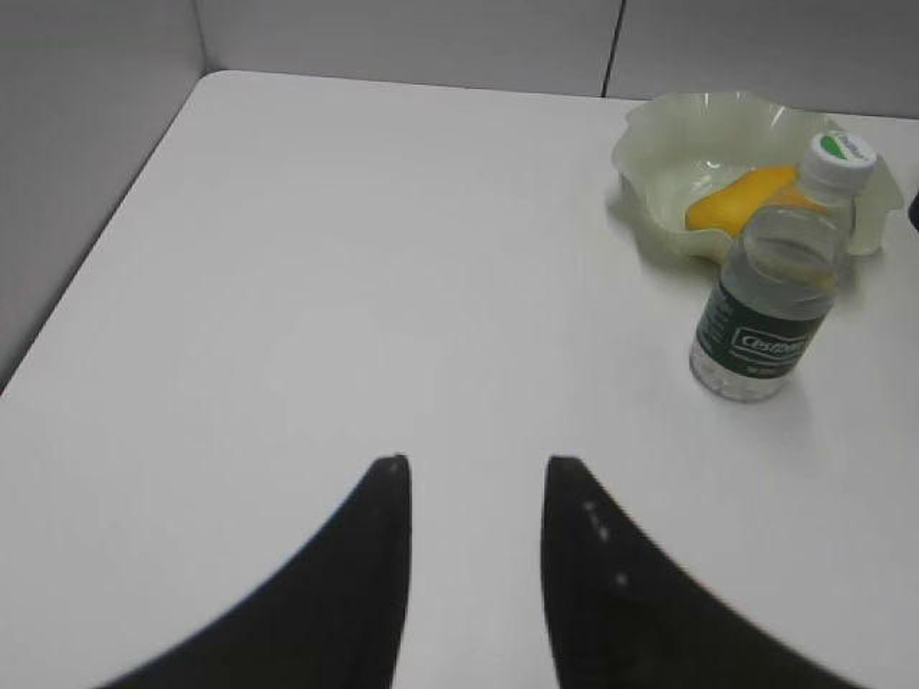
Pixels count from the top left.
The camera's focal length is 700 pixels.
> Along the camera axes (x right, y down, z forward), how far is the bottle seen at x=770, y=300 from the camera in each direction? Give signed values in inches.
(6.7, -0.4, 15.2)
> so where's the yellow oblong mango relative to the camera? x, y, z please, in inches, axes x right, y down, z forward.
(7.6, -3.1, 20.3)
